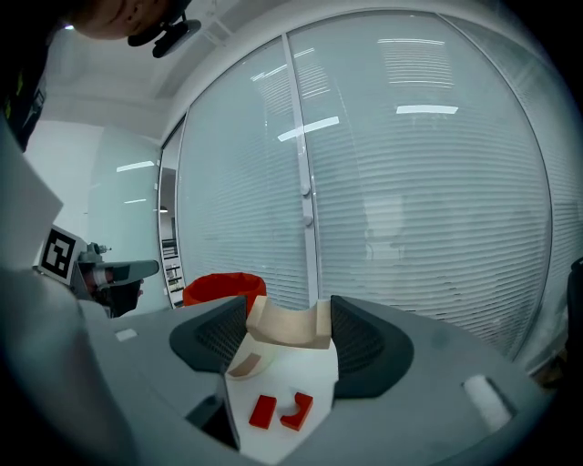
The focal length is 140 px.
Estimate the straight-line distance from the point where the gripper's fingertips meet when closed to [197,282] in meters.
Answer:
0.284

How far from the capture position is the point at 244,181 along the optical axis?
57.4 centimetres

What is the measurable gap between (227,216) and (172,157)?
1.705 m

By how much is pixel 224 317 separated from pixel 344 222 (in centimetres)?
39.9

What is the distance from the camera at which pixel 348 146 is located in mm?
375

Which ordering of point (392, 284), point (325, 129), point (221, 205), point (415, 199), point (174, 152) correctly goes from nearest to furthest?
point (415, 199) < point (392, 284) < point (325, 129) < point (221, 205) < point (174, 152)

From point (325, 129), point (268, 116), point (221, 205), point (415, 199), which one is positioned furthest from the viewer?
point (221, 205)

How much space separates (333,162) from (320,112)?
0.214m

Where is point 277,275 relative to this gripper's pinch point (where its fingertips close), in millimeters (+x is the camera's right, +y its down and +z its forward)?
(-45, 129, 419)

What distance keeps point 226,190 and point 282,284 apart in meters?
0.513

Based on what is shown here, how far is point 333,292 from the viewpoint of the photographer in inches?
16.69

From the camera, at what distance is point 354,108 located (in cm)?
34.7

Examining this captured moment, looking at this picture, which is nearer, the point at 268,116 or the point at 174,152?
the point at 268,116

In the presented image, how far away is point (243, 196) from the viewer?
0.581 m

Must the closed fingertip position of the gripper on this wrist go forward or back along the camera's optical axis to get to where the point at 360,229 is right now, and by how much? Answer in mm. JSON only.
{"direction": "forward", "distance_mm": 274}

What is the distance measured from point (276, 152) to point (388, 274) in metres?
0.577

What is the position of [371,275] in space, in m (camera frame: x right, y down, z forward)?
(0.244, 0.139, 0.370)

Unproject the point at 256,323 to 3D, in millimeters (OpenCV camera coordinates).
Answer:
(-23, 63, 79)

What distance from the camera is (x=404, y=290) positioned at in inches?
12.71

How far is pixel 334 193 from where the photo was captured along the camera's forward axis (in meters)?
0.407

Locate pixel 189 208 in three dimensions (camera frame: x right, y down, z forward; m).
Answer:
(-0.690, -0.142, 0.812)

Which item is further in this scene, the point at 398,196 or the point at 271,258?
the point at 271,258

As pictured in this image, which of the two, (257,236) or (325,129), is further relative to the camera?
(257,236)

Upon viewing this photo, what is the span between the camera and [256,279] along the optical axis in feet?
1.055

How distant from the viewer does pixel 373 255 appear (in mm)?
365

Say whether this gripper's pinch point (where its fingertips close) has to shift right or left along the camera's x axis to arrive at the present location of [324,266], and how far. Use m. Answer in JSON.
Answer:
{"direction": "right", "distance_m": 0.119}

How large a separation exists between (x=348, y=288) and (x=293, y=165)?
464 mm
